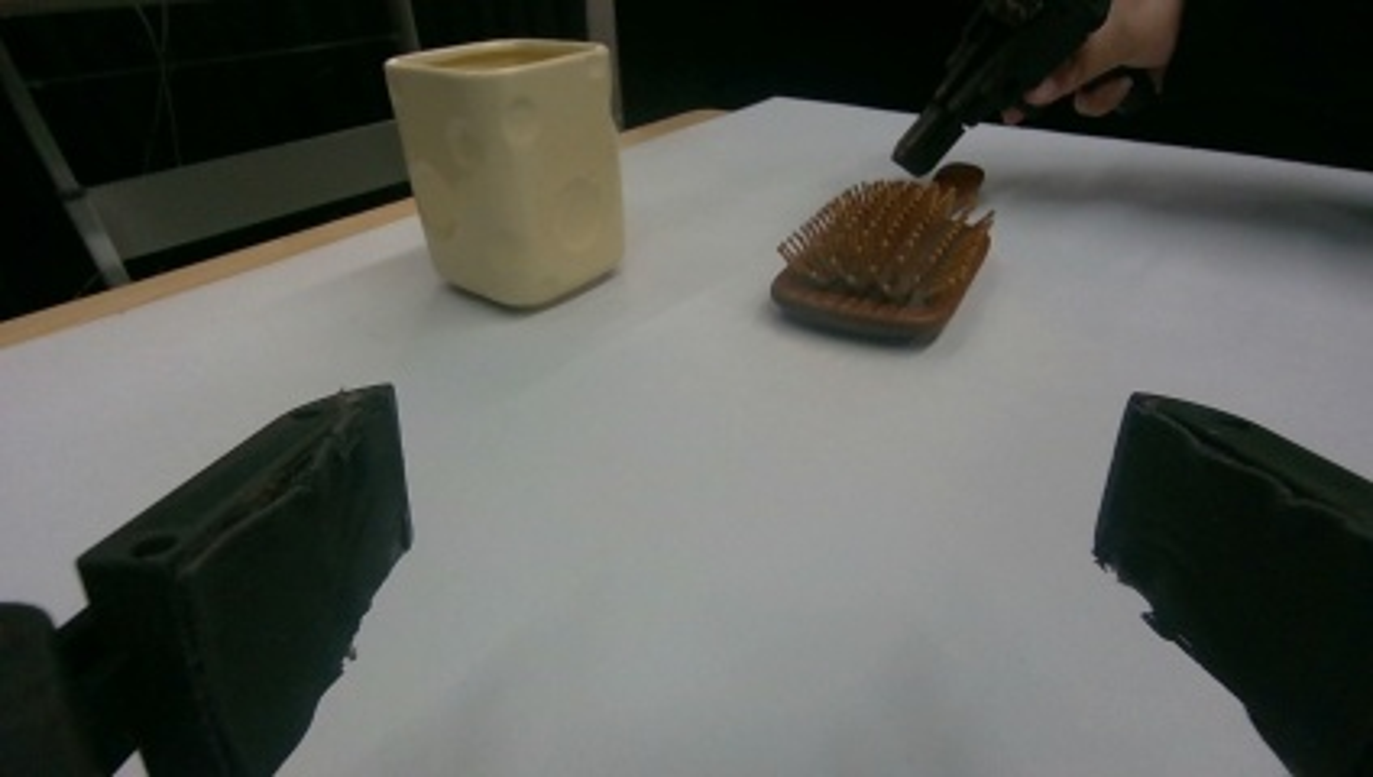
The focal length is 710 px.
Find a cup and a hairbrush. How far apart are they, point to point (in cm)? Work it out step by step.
Cup: at (497, 101), depth ≈ 28.4 cm
Hairbrush: at (885, 254), depth ≈ 31.6 cm
Offset across the image ≈ 17.5 cm
Depth offset = 31.6 − 28.4 = 3.2 cm
Total distance = √(offset across the image² + depth offset²) = √(17.5² + 3.2²) = 17.8 cm
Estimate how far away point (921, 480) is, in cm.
23.3
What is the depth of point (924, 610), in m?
0.190
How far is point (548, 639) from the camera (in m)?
0.186
